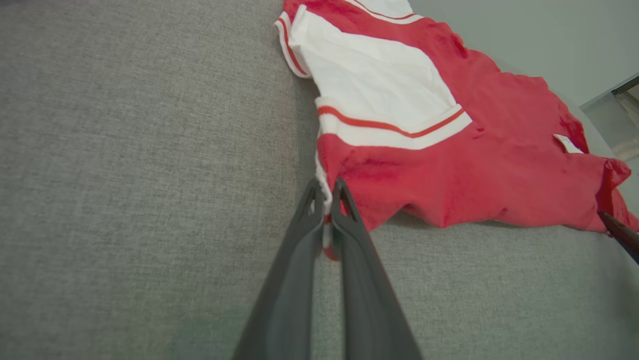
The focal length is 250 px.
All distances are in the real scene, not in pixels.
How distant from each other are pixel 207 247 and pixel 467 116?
0.211 metres

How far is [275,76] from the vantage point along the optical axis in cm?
15.9

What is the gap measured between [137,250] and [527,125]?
36.5cm

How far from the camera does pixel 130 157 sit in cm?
10.9

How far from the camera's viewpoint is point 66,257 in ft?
0.287

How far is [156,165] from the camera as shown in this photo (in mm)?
111

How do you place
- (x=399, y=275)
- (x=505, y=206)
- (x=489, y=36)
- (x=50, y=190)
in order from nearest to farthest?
(x=50, y=190)
(x=399, y=275)
(x=505, y=206)
(x=489, y=36)

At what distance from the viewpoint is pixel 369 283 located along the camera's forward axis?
0.206 ft

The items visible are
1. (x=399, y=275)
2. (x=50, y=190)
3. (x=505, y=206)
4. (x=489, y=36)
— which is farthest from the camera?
(x=489, y=36)

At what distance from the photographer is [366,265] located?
2.64 inches

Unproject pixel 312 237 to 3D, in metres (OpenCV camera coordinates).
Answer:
(-0.002, 0.020, 0.074)

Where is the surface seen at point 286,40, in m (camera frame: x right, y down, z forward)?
(-0.022, -0.093, 0.170)

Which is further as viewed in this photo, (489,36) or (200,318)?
(489,36)

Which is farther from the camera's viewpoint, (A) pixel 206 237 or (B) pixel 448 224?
(B) pixel 448 224

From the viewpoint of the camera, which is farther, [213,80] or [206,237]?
[213,80]

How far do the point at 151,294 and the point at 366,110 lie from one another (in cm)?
13.6

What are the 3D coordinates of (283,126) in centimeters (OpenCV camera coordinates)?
(-2.1, -2.7, 14.5)

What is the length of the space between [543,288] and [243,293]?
0.721 ft

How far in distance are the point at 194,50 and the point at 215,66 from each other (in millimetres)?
16

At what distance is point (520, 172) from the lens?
0.214 meters

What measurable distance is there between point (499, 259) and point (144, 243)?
0.215 meters

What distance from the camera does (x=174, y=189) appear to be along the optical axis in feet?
0.361

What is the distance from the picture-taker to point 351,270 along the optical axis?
0.067 meters
